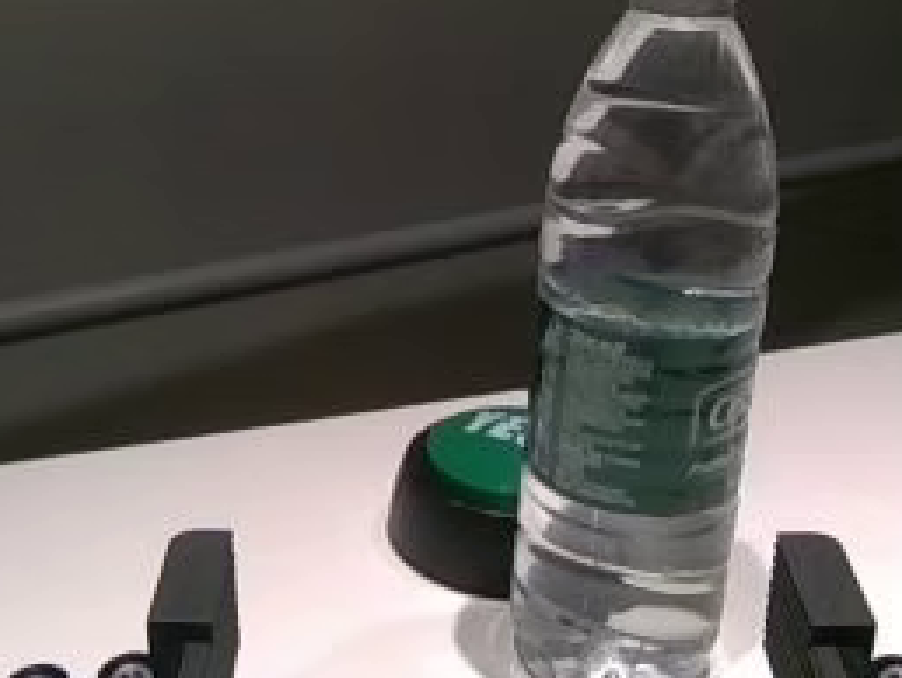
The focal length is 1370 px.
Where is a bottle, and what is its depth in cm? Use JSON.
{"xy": [652, 319], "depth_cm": 35.7}
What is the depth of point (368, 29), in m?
1.024
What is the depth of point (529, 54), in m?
1.110
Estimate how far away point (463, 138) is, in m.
1.097
